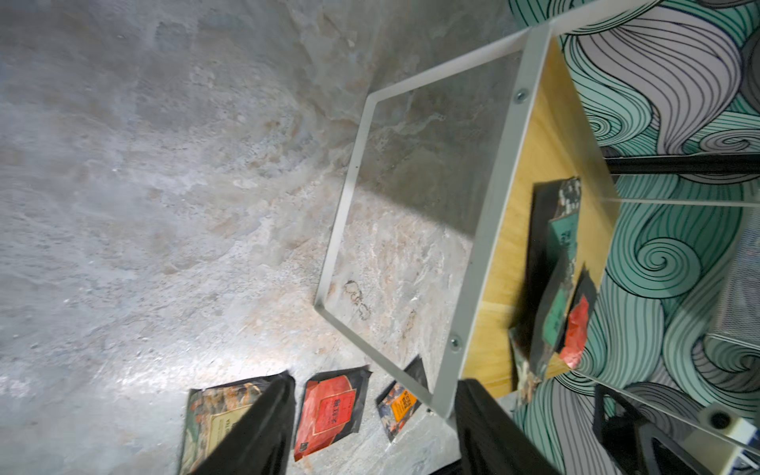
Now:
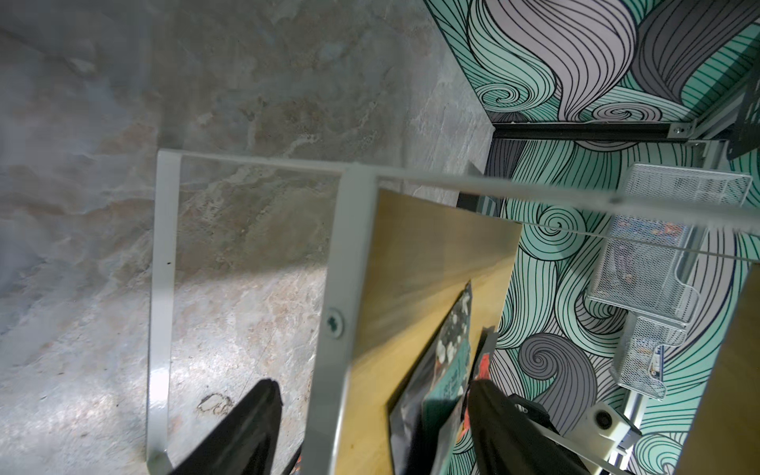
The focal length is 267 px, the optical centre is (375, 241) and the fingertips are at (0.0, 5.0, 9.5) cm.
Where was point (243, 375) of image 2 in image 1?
[371, 280]
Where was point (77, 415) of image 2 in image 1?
[298, 242]
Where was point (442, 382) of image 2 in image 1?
[561, 224]
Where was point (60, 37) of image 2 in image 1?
[347, 28]
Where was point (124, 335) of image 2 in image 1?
[327, 204]
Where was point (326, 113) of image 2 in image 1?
[452, 103]
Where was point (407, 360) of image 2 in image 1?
[543, 171]
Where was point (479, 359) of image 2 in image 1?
[578, 292]
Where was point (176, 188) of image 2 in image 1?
[370, 122]
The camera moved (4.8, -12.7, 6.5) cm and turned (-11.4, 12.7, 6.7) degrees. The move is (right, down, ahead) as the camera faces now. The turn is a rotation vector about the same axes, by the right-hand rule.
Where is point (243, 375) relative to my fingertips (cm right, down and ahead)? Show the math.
Same point in image 1: (371, 280)
Lens distortion: small
Without the rotation = (371, 280) rotated by (11.4, -12.7, -6.7) degrees = (312, 231)
Disparity in y = 231 − 375 = -144 px
Pixels from centre = 231 − 241 = -10 px
Depth = (focal length × move down − pixels from centre × move ahead) ÷ disparity = (267 × (-12.7) − (-10) × 6.5) ÷ (-144) = (-3390.9 − (-65)) ÷ (-144) = -3325.9 ÷ (-144) = 23.1 cm
Right of the camera ≈ -11.4 cm
Down from the camera ≈ 10.9 cm
From the fingertips = (right, down, depth) − fingertips = (-11.4, 10.9, 23.1) − (0.0, 5.0, 9.5) = (-11.4, 5.9, 13.6) cm
Between the fingers? no
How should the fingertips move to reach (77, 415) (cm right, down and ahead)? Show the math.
Same point in image 1: (298, 242)
Lens distortion: small
Without the rotation = (298, 242) rotated by (11.4, -12.7, -6.7) degrees = (224, 199)
Disparity in y = 199 − 415 = -216 px
Pixels from centre = 199 − 241 = -42 px
Depth = (focal length × move down − pixels from centre × move ahead) ÷ disparity = (267 × (-12.7) − (-42) × 6.5) ÷ (-216) = (-3390.9 − (-273)) ÷ (-216) = -3117.9 ÷ (-216) = 14.4 cm
Right of the camera ≈ -16.2 cm
Down from the camera ≈ 8.8 cm
From the fingertips = (right, down, depth) − fingertips = (-16.2, 8.8, 14.4) − (0.0, 5.0, 9.5) = (-16.2, 3.8, 4.9) cm
Between the fingers? no
